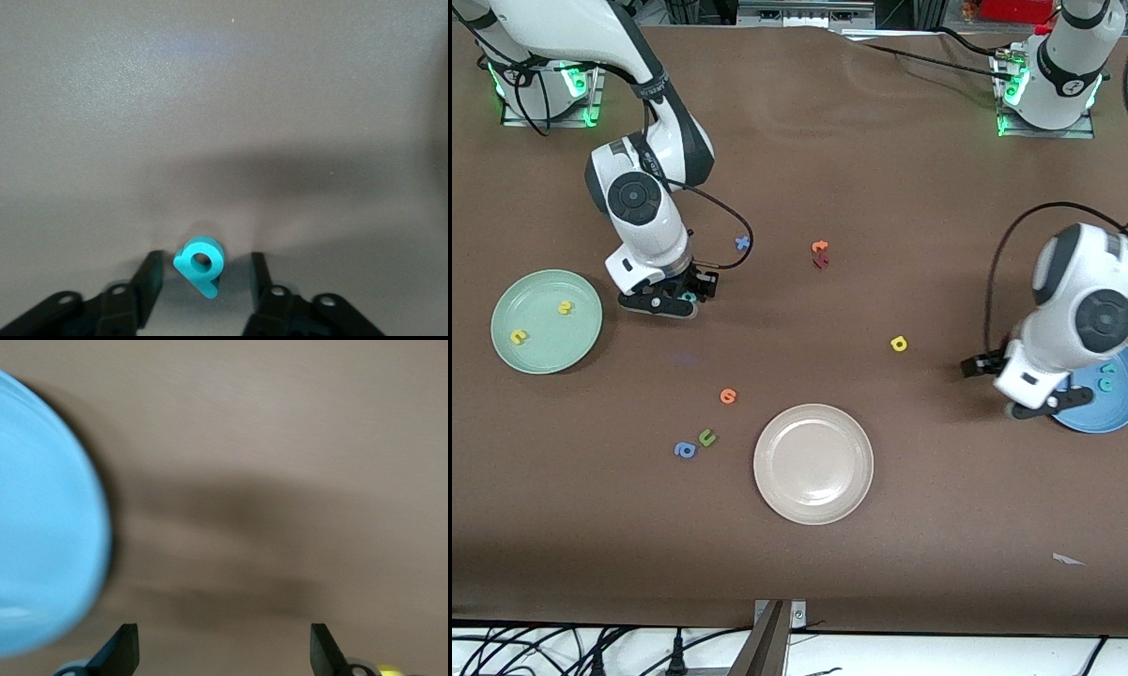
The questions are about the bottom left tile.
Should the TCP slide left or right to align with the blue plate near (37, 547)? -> left
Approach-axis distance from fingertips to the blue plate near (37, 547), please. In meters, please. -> about 0.042m
